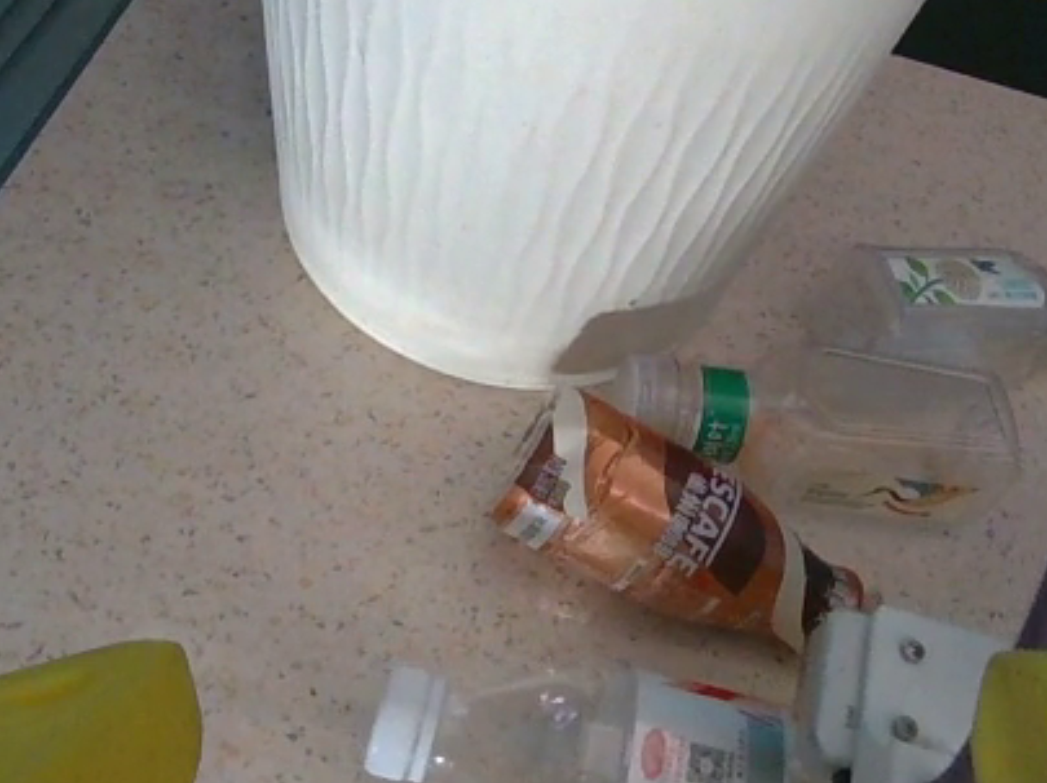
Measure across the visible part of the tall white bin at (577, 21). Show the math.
Real span ≈ 20.6 cm
Opposite edges: (270, 49), (888, 49)
Span in pixels = 888 - 270 = 618 px
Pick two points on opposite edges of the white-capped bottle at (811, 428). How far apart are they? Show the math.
Real span ≈ 6.3 cm
Opposite edges: (804, 505), (819, 350)
Span in pixels = √((819 - 804)² + (505 - 350)²) = 156 px
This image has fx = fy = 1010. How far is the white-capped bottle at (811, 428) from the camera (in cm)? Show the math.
Depth = focal length × real span / span in pixels = 1010 × 6.3 / 156 = 40.8 cm
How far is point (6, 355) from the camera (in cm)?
38.7
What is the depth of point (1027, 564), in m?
0.44
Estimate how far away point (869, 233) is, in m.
0.55
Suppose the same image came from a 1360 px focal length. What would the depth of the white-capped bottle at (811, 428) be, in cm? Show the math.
Depth = focal length × real span / span in pixels = 1360 × 6.3 / 156 = 54.9 cm
